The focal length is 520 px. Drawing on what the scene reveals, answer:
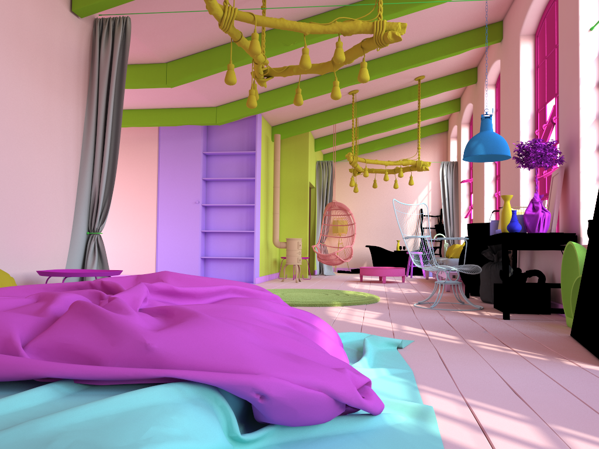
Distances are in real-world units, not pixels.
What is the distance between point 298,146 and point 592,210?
7237mm

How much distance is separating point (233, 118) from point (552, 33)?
15.4ft

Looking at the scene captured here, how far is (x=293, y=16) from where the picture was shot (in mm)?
6093

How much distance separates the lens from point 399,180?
1416cm

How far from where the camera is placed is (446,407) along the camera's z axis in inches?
83.7

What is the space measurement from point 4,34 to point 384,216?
1142 centimetres

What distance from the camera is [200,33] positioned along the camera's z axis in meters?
5.96

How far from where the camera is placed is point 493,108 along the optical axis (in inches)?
361

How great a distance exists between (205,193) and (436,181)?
7.07 m

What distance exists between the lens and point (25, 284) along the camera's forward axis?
12.9 feet

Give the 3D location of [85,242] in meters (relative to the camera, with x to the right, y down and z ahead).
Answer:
(-1.91, 0.11, 4.62)

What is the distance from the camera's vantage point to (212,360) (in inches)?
61.3

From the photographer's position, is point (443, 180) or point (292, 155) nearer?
point (292, 155)

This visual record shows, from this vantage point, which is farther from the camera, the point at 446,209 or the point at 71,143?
the point at 446,209

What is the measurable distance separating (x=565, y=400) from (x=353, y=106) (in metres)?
7.82

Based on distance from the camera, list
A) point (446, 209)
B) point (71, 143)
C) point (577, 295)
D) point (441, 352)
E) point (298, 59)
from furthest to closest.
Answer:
point (446, 209) → point (298, 59) → point (71, 143) → point (577, 295) → point (441, 352)

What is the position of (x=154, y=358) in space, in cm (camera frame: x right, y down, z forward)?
(-43, 38, 153)

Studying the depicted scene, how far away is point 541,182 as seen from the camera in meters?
6.61

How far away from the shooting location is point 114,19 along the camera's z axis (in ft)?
15.9

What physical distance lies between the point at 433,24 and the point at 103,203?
5.25 metres

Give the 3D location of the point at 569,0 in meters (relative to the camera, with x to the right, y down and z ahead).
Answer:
(2.66, -2.26, 5.11)

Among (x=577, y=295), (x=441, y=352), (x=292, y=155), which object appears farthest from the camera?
(x=292, y=155)

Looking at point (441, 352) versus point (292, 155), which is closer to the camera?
point (441, 352)
